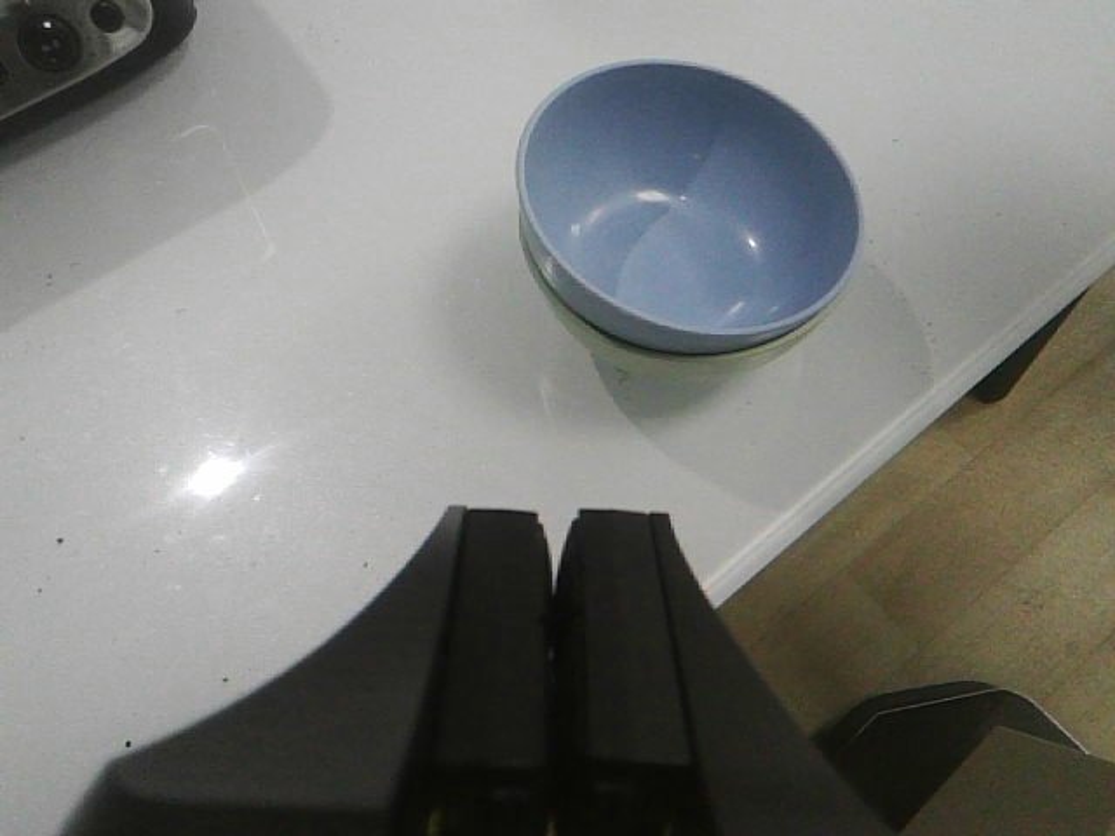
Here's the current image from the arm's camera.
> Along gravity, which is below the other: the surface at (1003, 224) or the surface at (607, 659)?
the surface at (1003, 224)
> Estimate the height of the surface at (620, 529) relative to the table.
8.6 in
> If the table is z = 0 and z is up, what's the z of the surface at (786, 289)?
1.2 in
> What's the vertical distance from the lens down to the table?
12.8 in
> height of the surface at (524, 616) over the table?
9.2 in
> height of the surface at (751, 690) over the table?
9.4 in
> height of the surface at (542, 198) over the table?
2.3 in
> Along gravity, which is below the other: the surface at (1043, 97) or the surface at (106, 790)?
the surface at (1043, 97)
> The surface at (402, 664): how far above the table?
9.6 in
